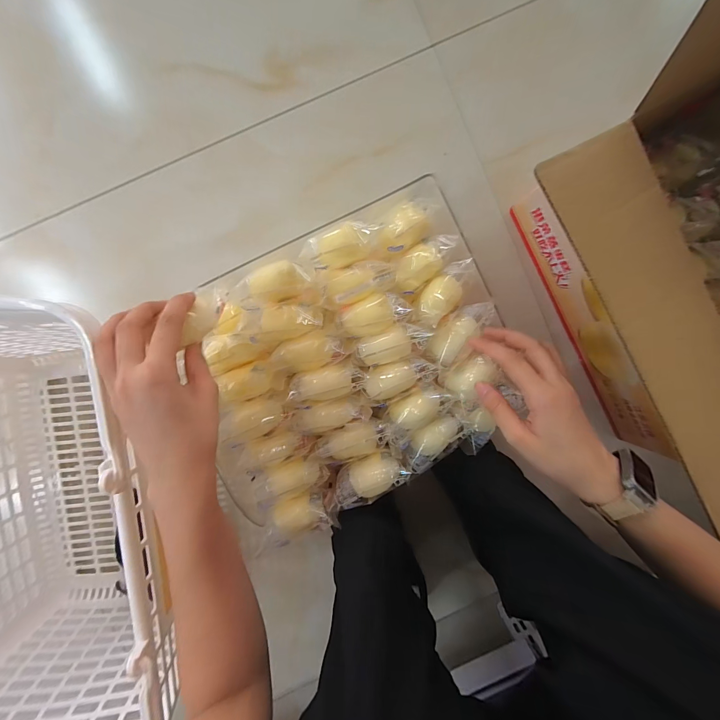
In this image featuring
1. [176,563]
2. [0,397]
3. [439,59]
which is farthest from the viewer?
[439,59]

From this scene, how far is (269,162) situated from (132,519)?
45.9 cm

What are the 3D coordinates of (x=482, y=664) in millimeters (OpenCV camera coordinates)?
(158, 390, 432)

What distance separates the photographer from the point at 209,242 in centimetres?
49.6

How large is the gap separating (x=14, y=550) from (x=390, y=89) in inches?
31.93

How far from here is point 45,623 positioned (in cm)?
44.9

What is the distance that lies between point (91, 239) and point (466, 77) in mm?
573

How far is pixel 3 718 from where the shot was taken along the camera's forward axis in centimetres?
35.6

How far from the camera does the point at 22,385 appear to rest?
454mm

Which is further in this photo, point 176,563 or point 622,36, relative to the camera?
point 622,36

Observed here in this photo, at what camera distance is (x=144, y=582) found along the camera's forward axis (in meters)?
0.291

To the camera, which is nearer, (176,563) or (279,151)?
(176,563)

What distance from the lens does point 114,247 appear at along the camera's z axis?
0.471 metres

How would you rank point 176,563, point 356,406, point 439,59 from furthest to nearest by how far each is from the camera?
point 439,59 > point 356,406 > point 176,563

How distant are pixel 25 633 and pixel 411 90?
2.940 ft

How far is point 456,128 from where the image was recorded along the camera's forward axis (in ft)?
1.604

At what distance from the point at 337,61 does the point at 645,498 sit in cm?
61.6

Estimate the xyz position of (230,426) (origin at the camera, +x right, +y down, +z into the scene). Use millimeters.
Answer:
(-141, 72, 365)

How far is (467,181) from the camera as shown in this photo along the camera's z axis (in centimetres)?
49.7

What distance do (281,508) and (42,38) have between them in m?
0.682

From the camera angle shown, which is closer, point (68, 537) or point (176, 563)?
point (176, 563)

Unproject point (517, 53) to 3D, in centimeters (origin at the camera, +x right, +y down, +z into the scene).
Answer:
(22.4, -43.5, 47.8)

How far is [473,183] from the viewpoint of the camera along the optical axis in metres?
0.497
